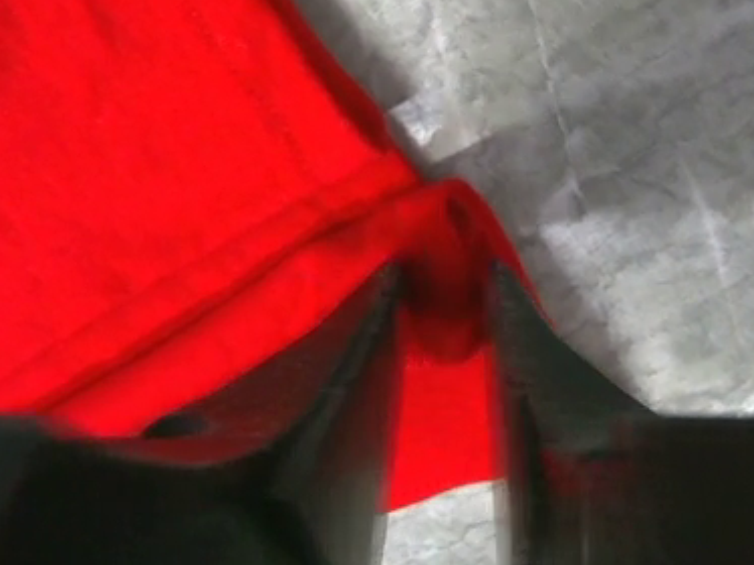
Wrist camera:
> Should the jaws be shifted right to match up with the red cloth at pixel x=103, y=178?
Nope.
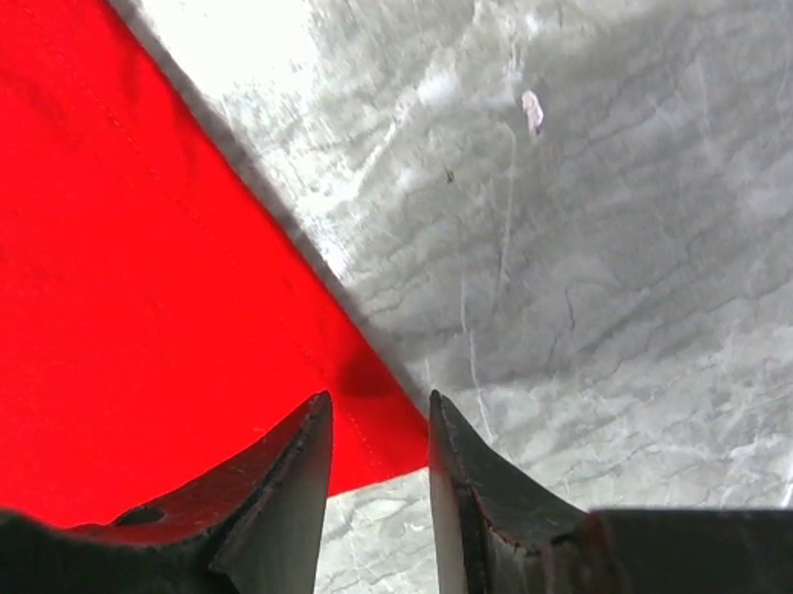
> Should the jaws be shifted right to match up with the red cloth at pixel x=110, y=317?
Nope.
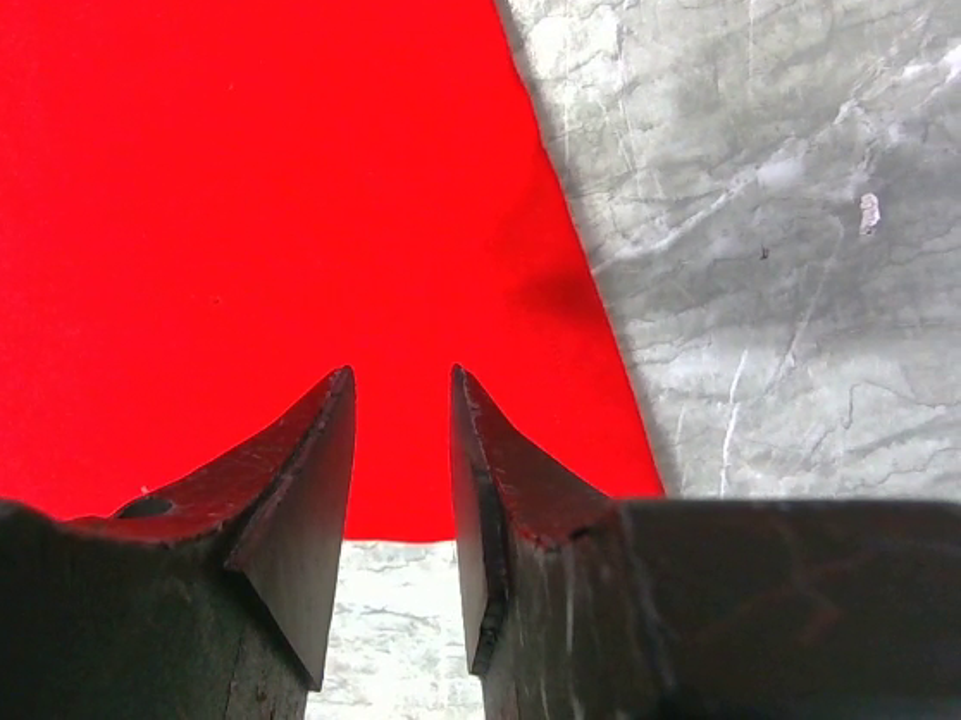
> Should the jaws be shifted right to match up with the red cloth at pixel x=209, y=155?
Nope.
